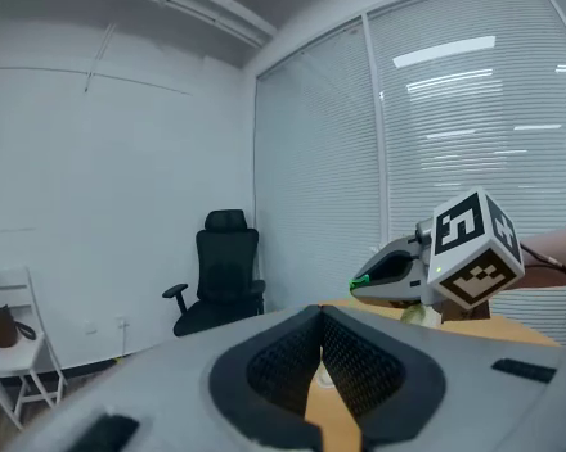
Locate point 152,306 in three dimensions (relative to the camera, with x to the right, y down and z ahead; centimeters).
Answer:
(-111.3, 67.8, 149.0)

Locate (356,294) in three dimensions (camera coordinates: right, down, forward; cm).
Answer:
(9.5, 9.3, 23.8)

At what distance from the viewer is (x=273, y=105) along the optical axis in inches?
59.08

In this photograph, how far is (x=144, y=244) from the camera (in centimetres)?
144.9

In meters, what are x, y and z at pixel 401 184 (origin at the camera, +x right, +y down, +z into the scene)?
(0.594, -0.208, 0.842)

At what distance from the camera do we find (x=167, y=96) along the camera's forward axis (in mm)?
1426

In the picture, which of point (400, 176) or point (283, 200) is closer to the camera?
point (400, 176)

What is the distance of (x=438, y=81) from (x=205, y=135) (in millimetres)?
1838

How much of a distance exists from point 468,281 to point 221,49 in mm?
2636

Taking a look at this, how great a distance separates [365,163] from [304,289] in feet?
3.25

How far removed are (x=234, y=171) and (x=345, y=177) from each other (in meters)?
1.21

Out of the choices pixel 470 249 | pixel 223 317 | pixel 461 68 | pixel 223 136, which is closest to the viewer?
pixel 470 249

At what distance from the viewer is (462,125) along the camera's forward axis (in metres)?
0.58

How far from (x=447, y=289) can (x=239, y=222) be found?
165.1 centimetres

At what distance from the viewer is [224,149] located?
5.975 feet

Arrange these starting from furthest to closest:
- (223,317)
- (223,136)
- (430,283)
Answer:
(223,136)
(223,317)
(430,283)

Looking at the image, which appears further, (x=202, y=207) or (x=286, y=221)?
(x=202, y=207)

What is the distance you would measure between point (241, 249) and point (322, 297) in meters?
0.77

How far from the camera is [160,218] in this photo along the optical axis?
1519 mm

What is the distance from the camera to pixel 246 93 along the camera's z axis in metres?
1.80

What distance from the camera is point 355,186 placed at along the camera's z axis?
3.403 feet

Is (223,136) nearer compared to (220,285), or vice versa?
(220,285)

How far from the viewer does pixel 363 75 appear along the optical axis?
2.948ft
